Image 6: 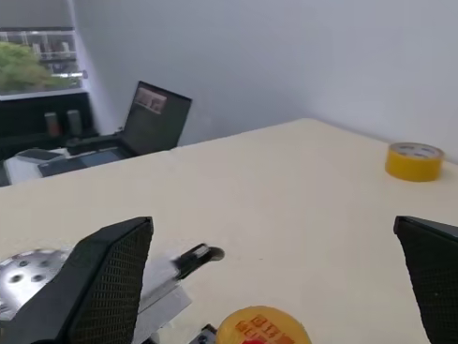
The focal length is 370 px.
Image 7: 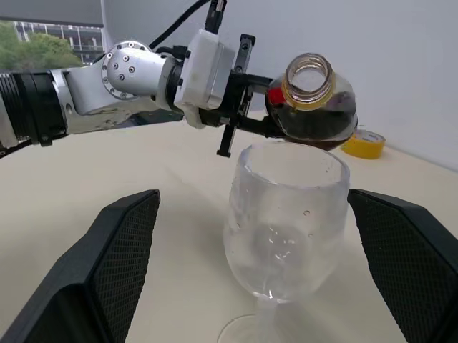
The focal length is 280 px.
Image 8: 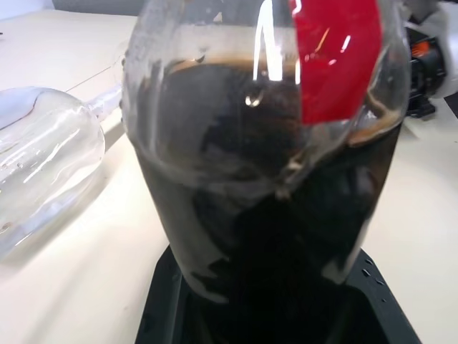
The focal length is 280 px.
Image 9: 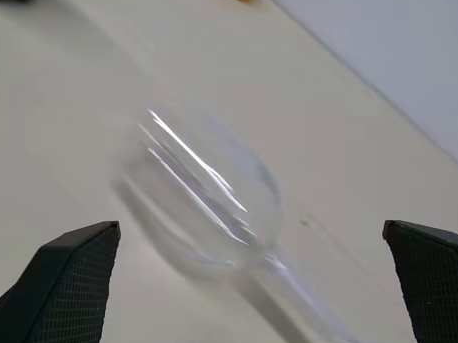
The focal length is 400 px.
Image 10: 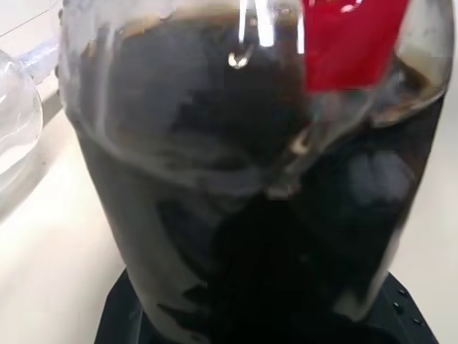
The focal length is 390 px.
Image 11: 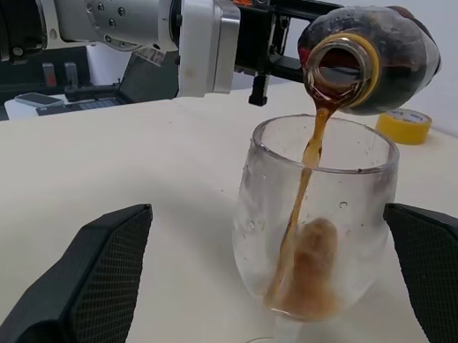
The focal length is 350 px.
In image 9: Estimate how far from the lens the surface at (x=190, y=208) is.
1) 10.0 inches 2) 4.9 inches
1)
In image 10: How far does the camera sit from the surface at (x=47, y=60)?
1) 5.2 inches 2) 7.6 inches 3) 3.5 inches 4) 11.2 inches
2)
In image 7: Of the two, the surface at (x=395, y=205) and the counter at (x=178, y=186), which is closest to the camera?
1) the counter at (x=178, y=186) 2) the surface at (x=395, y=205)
2)
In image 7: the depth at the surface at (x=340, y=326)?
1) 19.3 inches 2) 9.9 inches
2)
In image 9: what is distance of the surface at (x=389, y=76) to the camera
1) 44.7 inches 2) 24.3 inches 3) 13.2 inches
2)
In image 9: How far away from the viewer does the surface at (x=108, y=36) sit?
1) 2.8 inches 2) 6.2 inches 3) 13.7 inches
3)
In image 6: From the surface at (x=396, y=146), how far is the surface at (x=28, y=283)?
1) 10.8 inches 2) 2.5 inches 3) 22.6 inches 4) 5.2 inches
3)
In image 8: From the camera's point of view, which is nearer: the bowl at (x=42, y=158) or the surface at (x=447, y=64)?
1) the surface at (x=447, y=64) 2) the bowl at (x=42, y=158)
2)
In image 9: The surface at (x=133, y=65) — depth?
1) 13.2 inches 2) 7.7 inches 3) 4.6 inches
1)
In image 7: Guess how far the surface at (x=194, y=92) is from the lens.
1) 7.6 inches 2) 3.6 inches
1)
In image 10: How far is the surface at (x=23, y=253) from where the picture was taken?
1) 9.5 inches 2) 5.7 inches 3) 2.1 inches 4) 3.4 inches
2)
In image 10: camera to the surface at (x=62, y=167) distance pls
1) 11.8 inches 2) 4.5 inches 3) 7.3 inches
3)
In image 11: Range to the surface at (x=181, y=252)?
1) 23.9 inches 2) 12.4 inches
2)
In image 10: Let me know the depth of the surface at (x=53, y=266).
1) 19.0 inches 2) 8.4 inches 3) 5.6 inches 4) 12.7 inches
3)
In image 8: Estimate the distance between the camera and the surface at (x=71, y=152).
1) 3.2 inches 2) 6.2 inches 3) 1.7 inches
2)
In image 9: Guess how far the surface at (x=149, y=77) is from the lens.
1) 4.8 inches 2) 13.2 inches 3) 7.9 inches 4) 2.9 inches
2)
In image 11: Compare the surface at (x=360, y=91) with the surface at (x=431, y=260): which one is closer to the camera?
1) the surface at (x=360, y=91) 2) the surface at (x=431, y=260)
2)
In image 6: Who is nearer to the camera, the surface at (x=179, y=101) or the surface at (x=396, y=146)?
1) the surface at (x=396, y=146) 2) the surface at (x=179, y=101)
1)
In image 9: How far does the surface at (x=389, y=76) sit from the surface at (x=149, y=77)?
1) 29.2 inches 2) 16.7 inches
2)
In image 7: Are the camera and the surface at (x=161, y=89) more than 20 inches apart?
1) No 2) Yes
1)
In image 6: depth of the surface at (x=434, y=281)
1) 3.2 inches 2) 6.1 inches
1)
